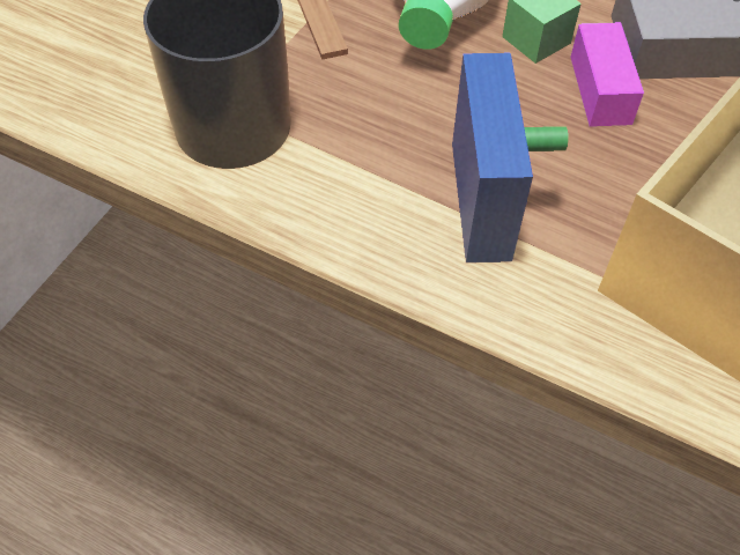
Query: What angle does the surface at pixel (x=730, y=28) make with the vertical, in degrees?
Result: 90 degrees
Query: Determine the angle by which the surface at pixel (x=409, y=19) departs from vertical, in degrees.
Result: 0 degrees
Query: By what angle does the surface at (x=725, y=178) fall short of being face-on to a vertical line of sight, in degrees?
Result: 0 degrees
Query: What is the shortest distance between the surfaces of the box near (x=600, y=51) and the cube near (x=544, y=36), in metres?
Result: 0.01 m
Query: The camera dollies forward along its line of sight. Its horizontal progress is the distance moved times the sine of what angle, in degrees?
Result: 34 degrees
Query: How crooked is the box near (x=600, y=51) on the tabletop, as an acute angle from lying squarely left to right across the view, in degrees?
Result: 87 degrees
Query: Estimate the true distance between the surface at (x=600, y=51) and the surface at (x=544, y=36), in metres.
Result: 0.04 m
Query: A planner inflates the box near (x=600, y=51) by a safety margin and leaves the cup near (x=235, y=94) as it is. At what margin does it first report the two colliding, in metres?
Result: 0.17 m
